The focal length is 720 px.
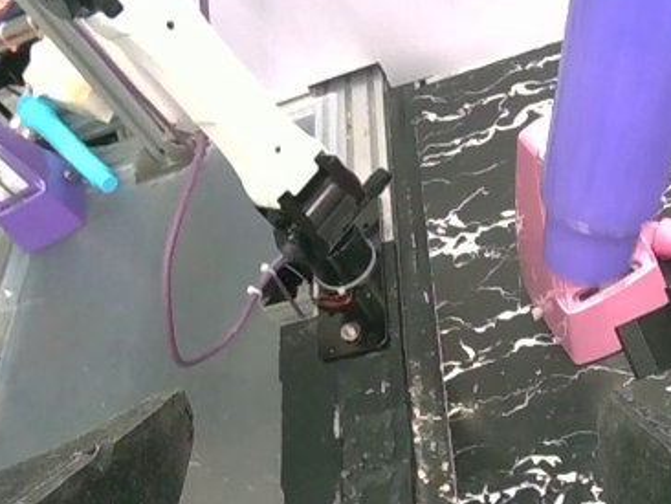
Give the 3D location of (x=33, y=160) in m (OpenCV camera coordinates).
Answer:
(-0.382, -0.115, 0.961)

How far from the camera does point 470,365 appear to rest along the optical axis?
0.608m

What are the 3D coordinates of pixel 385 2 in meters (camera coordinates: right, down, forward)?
(0.059, -0.283, 0.842)

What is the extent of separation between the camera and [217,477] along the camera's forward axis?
64.8 cm

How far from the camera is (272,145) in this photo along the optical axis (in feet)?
1.911

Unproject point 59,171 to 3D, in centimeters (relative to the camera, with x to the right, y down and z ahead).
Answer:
(-36.5, -10.5, 100.1)

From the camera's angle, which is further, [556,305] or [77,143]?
[77,143]

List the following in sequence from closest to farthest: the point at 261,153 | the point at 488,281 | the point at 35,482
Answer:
the point at 35,482 → the point at 261,153 → the point at 488,281

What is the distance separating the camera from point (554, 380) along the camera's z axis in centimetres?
56.6

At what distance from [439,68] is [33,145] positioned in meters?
0.534

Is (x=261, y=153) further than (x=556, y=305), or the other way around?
(x=261, y=153)

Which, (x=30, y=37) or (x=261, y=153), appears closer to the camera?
(x=261, y=153)

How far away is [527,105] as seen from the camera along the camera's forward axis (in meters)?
0.769

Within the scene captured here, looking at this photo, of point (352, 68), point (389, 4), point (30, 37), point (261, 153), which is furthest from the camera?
point (30, 37)

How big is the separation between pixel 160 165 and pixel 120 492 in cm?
90.7

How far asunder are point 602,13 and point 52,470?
0.132 metres

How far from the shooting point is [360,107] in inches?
34.92

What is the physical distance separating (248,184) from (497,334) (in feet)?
0.808

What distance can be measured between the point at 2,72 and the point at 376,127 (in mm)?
898

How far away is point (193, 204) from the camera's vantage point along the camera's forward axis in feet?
2.976

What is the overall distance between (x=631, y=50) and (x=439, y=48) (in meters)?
0.767

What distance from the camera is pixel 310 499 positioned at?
1.950ft

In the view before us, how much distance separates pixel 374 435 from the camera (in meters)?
0.609
